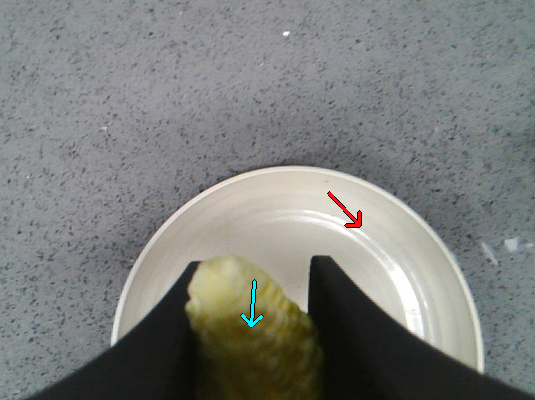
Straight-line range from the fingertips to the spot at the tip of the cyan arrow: 0.032 m.
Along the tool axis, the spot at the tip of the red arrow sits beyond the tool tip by 0.117 m.
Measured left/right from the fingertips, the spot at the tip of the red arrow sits 0.061 m to the right.
